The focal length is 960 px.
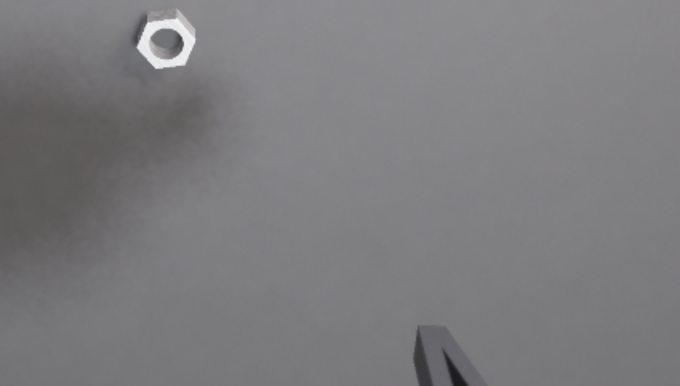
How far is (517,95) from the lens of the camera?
269 mm

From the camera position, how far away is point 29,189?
26.0 cm

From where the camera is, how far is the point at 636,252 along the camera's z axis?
1.011ft

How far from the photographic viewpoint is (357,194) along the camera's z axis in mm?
279

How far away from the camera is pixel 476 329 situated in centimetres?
31.6

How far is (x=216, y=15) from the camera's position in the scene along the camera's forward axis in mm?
240
